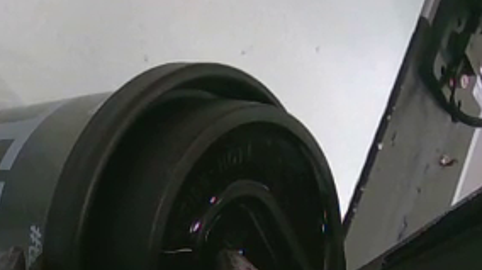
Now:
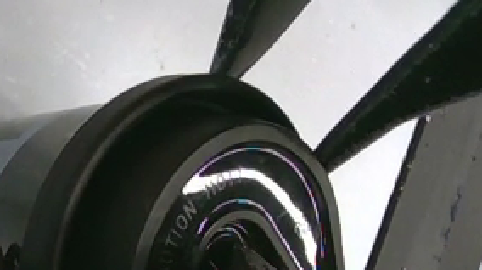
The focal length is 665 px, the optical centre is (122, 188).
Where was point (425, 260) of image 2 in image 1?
out of view
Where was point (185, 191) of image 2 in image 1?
moved
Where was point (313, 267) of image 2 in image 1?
moved
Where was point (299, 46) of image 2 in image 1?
[272, 62]
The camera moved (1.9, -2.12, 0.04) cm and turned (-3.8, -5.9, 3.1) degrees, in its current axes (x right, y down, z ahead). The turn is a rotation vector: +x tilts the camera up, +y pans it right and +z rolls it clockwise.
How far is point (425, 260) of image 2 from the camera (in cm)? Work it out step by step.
Same point in image 1: out of view, so can't triangulate
Depth ≈ 40.1 cm
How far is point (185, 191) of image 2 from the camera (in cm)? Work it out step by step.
Same point in image 1: it moved, so can't triangulate
Depth ≈ 12.7 cm
